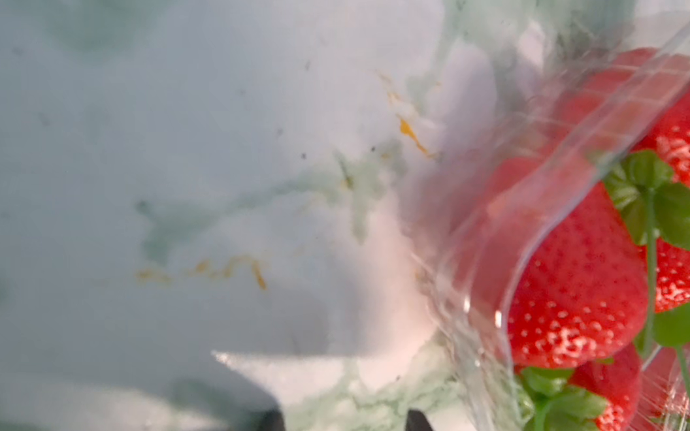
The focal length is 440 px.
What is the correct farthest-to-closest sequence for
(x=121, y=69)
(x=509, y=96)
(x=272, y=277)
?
(x=509, y=96) > (x=272, y=277) > (x=121, y=69)

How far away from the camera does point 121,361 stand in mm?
73

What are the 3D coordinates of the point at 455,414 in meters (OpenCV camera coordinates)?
(0.038, 0.063, 0.155)

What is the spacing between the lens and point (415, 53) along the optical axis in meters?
0.085

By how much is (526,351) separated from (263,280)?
0.198 ft

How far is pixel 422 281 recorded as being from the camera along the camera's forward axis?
115mm

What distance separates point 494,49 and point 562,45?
0.090ft

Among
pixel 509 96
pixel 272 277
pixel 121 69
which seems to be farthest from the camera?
pixel 509 96

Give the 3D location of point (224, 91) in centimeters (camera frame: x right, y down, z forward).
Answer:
(-1.8, -1.8, 6.5)

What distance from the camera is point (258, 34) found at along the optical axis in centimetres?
6.5

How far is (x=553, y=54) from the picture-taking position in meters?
0.112

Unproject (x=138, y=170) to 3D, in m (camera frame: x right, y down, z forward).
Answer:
(-0.030, -0.006, 0.062)

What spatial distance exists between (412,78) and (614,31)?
0.256 feet

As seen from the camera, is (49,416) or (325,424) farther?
(325,424)

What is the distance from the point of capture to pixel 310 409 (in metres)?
0.107

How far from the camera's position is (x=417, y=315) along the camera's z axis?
11.9cm

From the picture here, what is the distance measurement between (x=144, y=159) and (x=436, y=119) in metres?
0.060

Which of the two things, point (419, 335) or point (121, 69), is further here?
point (419, 335)

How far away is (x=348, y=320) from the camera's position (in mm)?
103

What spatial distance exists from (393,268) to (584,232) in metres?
0.042

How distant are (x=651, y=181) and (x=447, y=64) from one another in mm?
59

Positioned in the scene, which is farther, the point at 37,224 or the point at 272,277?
the point at 272,277

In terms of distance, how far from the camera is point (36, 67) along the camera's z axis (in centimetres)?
5.1
